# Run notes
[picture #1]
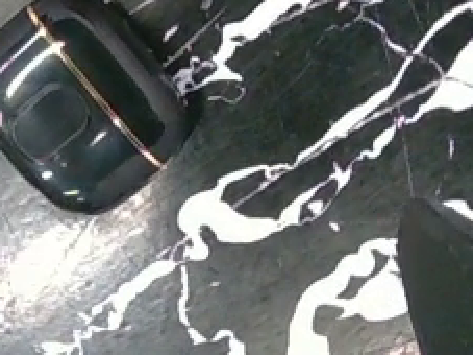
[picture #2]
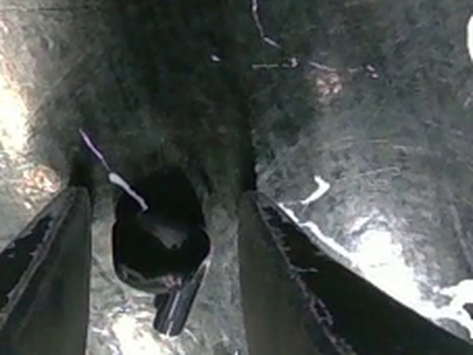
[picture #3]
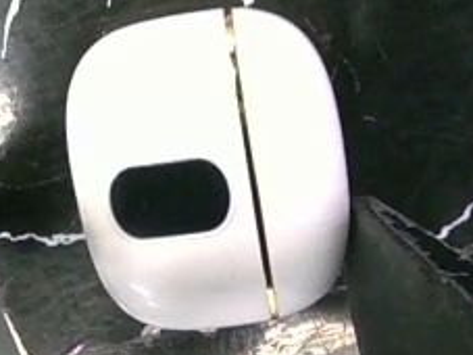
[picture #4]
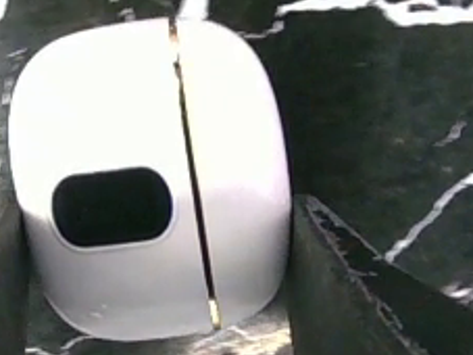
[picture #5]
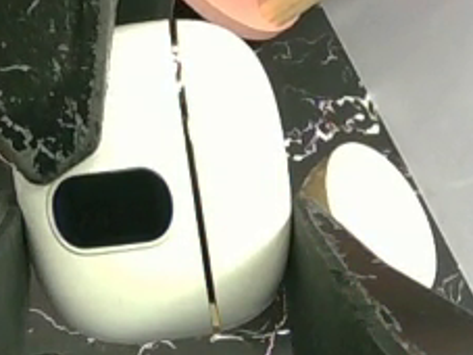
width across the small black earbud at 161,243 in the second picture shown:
0.019 m.
